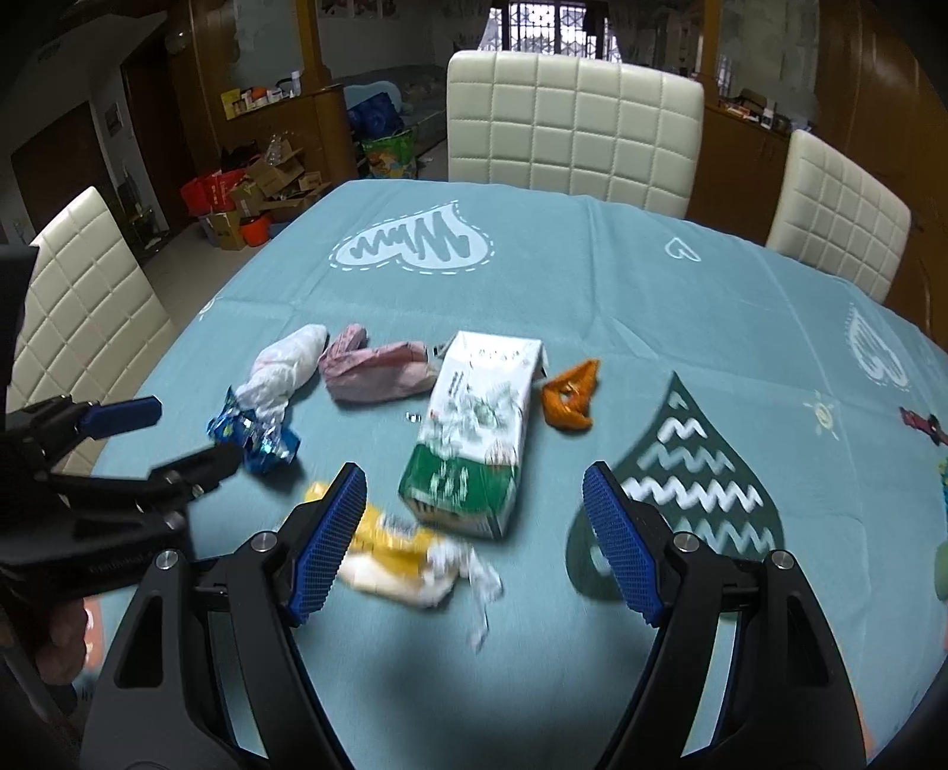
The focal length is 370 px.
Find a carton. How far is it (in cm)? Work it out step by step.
Position in the image: (474, 438)
Opposite edges: (421, 420), (525, 442)
Apparent size = √((525 − 421)² + (442 − 420)²) = 106 px
Physical size ≈ 5.0 cm
Distance = focal length × physical size ÷ apparent size = 370 × 5.0 ÷ 106 = 17.5 cm
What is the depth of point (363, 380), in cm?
21.1
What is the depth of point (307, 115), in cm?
152.7
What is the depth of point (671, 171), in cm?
42.6
